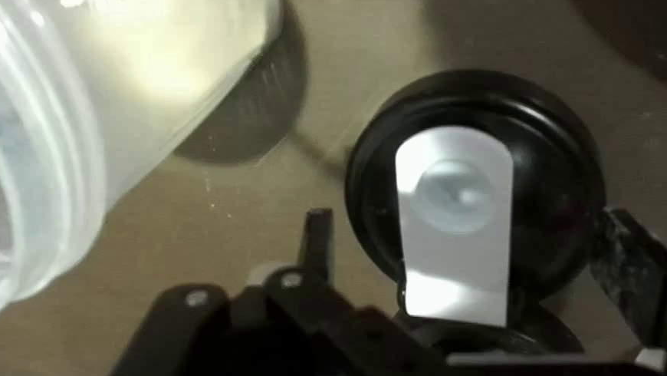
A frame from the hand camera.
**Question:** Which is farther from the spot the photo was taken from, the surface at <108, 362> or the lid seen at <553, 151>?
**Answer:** the surface at <108, 362>

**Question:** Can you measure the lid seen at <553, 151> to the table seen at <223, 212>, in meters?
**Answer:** roughly 0.159 meters

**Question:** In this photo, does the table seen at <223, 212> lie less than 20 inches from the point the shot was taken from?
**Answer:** yes

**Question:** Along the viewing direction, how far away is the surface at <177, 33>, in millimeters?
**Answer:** roughly 151 millimeters

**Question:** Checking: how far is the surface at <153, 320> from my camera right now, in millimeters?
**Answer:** roughly 107 millimeters

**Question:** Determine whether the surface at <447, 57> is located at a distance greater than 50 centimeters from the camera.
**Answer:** no

